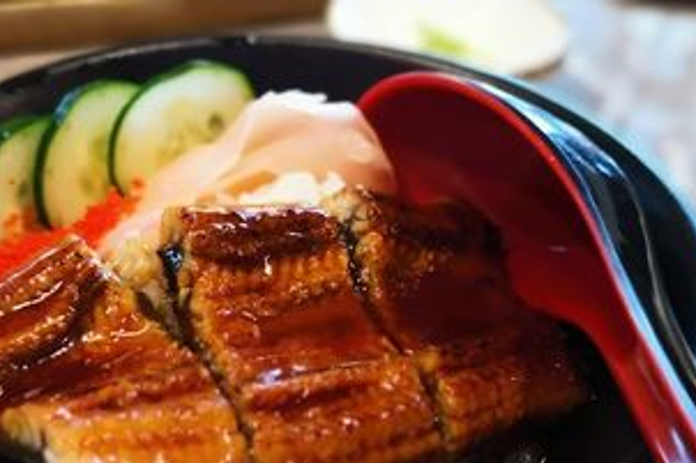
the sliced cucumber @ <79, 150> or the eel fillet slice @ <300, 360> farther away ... The sliced cucumber.
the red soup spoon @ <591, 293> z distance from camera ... 33.1 cm.
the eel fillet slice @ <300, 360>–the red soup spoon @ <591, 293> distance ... 6.2 cm.
